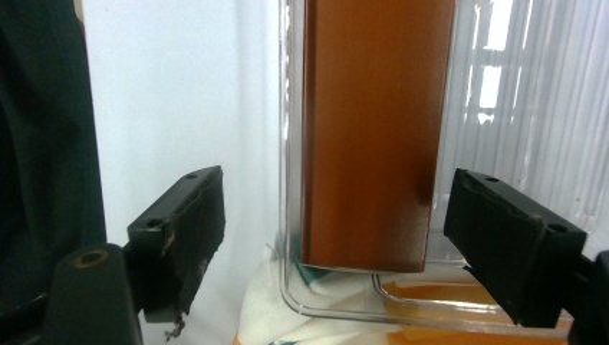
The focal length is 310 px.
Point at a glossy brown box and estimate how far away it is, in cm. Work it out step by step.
Pixel: (377, 42)
Opposite edges: (304, 133), (439, 136)
Size in the image = √((439 - 304)² + (136 - 133)²) = 135 px
Physical size ≈ 5.3 cm
Depth = focal length × physical size / size in the image = 310 × 5.3 / 135 = 12.2 cm
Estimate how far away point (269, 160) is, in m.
0.182
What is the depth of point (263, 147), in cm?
18.1
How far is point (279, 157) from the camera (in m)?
0.181
